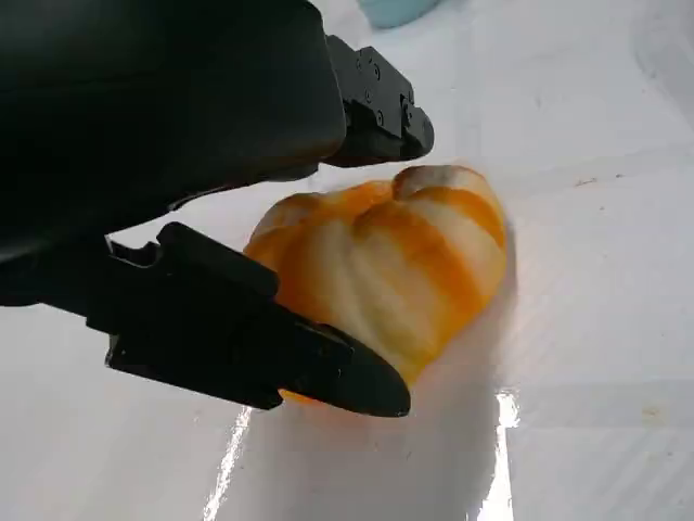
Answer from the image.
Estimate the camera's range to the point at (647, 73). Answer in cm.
about 18.8 centimetres
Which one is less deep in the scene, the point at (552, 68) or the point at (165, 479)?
the point at (165, 479)
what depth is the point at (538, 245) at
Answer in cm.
about 15.7 centimetres
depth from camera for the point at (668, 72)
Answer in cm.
about 18.3 centimetres
